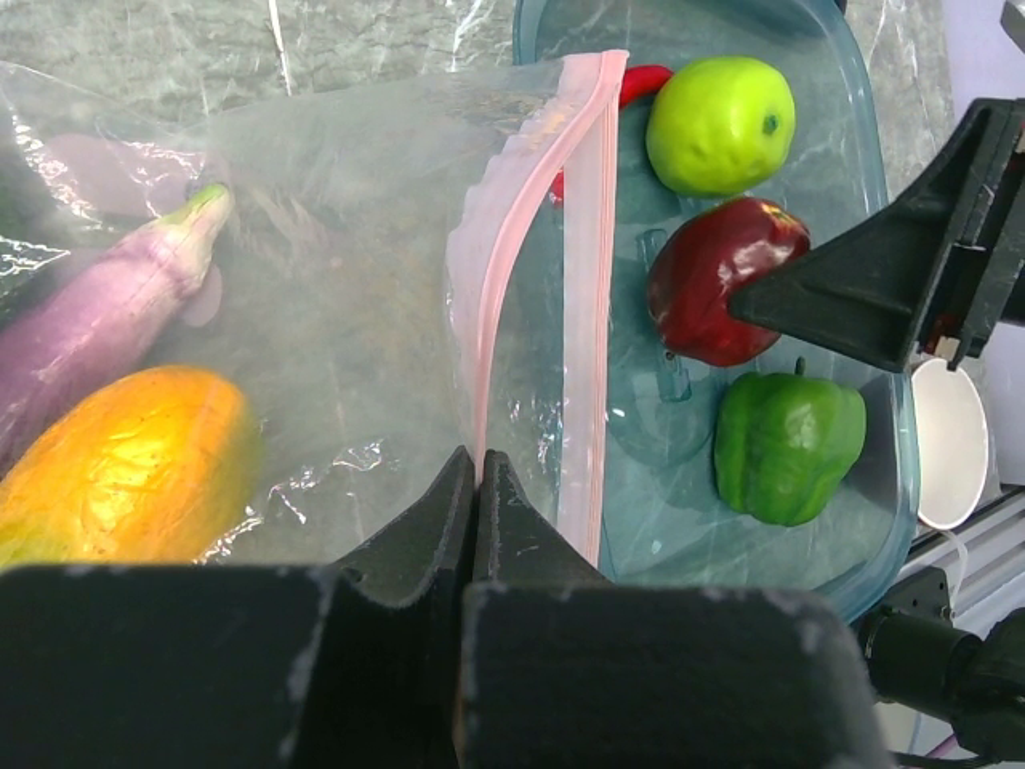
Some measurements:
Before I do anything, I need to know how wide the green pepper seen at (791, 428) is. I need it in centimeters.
8.1 centimeters
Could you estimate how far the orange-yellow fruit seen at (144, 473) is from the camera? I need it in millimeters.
182 millimeters
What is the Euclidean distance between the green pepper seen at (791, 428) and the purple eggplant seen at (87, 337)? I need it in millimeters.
338 millimeters
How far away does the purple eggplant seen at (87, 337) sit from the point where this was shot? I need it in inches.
8.4 inches
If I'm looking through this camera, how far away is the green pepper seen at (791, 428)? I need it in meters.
0.353 meters
